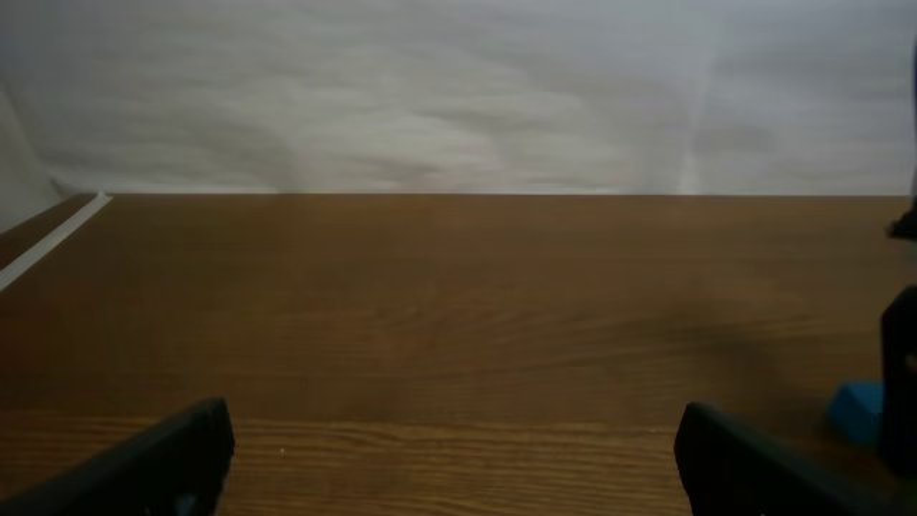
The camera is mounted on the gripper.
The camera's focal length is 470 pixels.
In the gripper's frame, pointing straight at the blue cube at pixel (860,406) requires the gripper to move down.
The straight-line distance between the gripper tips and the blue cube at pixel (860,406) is 12.5 inches.
